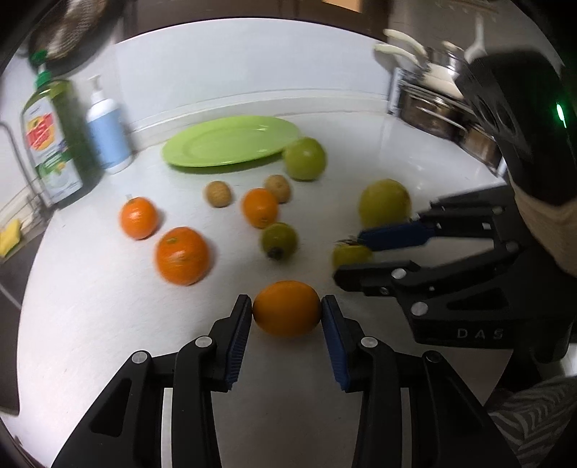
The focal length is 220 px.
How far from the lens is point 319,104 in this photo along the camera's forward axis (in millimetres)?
468

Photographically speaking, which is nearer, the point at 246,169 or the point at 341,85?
the point at 246,169

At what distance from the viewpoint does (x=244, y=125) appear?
36.9cm

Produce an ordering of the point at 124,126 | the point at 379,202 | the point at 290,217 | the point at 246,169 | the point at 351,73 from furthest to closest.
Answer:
the point at 351,73 > the point at 124,126 > the point at 246,169 > the point at 290,217 > the point at 379,202

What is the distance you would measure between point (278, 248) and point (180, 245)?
0.066m

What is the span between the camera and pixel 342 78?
44.9 centimetres

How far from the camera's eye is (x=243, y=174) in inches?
10.13

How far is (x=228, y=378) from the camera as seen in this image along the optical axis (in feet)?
0.213

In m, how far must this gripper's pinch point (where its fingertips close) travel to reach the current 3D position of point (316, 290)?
0.029

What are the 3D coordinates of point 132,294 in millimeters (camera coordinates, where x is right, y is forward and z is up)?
(-121, 141, -40)

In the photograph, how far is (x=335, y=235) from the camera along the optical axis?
187 millimetres

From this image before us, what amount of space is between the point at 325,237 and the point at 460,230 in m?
0.109

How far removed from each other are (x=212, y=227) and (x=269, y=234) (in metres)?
0.068

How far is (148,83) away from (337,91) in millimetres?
454

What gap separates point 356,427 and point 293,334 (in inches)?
2.68

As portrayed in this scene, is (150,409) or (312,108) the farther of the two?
(312,108)

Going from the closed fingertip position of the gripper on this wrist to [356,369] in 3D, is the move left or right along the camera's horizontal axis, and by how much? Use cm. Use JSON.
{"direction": "right", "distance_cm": 2.6}

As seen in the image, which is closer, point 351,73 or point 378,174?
point 378,174

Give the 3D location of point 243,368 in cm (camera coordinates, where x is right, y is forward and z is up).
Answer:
(-2.5, 11.3, -7.2)

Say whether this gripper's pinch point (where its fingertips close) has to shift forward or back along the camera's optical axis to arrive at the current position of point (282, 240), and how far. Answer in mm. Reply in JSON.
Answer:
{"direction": "forward", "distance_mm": 22}

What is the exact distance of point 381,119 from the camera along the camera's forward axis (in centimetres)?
49.8

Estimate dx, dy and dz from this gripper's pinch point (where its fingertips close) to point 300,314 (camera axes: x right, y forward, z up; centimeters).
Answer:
(0.7, -2.3, 0.0)

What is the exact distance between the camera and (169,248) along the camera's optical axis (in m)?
0.131

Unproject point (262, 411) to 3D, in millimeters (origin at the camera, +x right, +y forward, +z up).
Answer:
(-13, 95, -91)

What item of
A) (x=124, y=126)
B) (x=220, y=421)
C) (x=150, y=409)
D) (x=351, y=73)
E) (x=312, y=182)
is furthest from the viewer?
(x=351, y=73)

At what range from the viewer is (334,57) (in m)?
0.395

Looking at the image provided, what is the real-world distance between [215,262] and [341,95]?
1.823 feet
